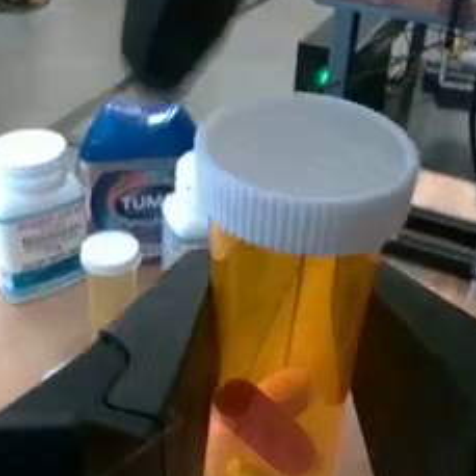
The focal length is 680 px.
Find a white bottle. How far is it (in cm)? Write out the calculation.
Location: (32, 194)
Endpoints: (23, 132), (47, 292)
Apparent size = √((47 - 23)² + (292 - 132)²) = 162 px
True size ≈ 8.8 cm
Depth = focal length · true size / apparent size = 680 · 8.8 / 162 = 36.9 cm
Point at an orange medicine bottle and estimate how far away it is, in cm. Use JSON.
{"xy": [304, 161], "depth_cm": 8.4}
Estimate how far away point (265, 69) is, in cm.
330.1
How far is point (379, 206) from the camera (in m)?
0.080
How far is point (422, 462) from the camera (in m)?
0.073
